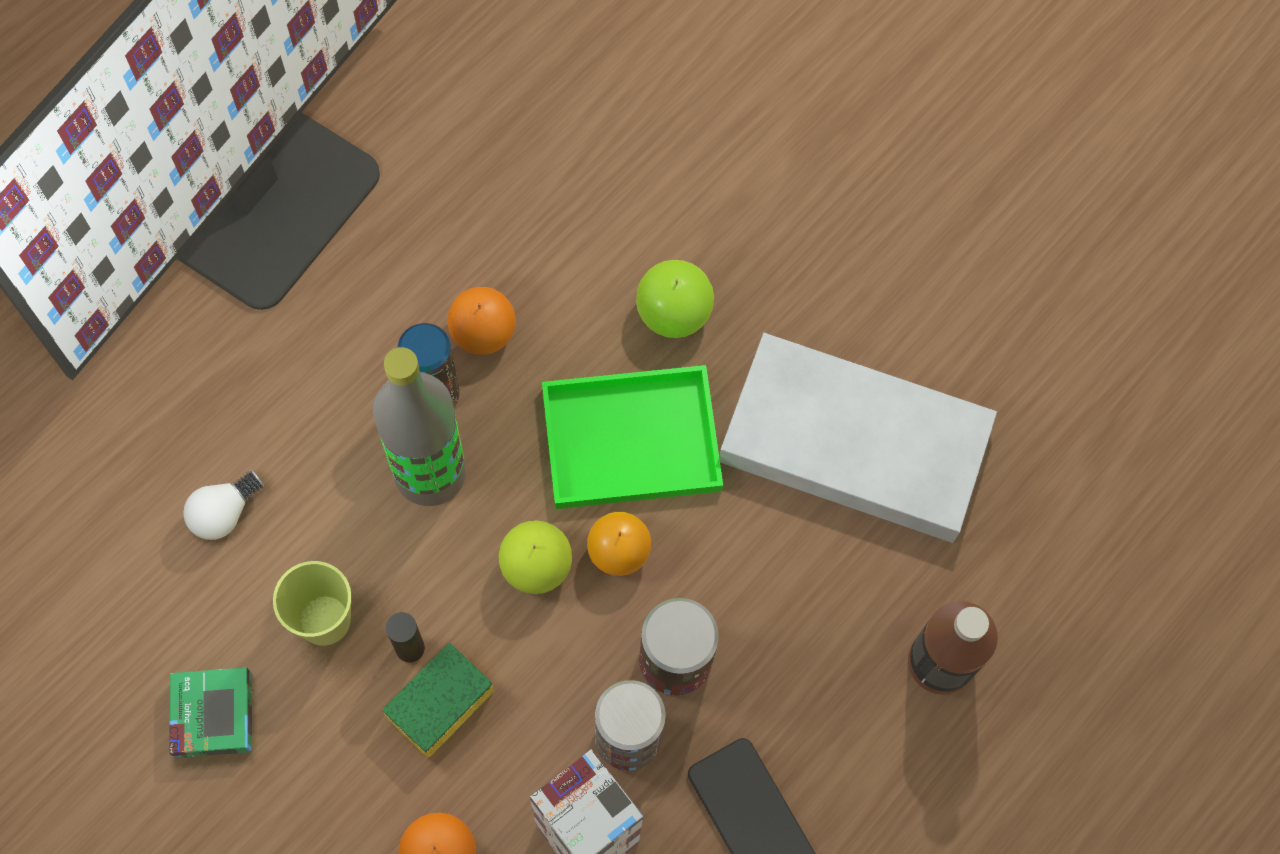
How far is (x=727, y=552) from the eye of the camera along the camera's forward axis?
6.090 feet

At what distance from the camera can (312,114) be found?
2.023 meters

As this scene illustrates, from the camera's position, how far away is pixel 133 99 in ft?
5.280

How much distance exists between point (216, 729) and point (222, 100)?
61.6 cm

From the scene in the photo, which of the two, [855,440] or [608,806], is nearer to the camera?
[608,806]

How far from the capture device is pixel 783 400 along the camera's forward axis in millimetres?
1874

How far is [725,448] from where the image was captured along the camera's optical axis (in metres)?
1.854

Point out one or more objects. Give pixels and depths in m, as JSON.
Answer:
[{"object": "box", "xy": [586, 811], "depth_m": 1.574}, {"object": "tray", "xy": [631, 437], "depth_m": 1.895}]

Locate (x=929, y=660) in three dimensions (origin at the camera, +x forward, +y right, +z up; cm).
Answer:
(173.2, 28.0, -22.6)

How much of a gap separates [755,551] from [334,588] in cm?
43.2

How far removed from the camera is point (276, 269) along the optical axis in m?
1.945

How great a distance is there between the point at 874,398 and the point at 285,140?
2.346 ft

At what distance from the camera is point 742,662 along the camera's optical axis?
1816 millimetres

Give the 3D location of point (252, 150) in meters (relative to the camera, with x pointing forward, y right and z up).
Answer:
(1.868, -0.404, 0.289)

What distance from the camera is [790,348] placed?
6.216ft

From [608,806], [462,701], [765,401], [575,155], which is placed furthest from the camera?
[575,155]

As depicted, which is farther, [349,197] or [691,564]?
[349,197]

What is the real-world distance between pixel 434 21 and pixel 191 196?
0.413m
